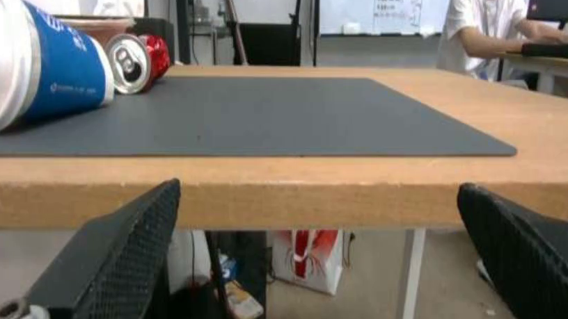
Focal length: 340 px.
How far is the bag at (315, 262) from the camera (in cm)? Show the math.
Physical size ≈ 29.9 cm
Opposite edges: (272, 262), (341, 262)
Size in the image = 341 − 272 = 69 px
Depth = focal length × physical size ÷ size in the image = 340 × 29.9 ÷ 69 = 147.3 cm
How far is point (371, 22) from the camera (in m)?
2.52
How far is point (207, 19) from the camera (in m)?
1.81
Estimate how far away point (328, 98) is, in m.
0.40
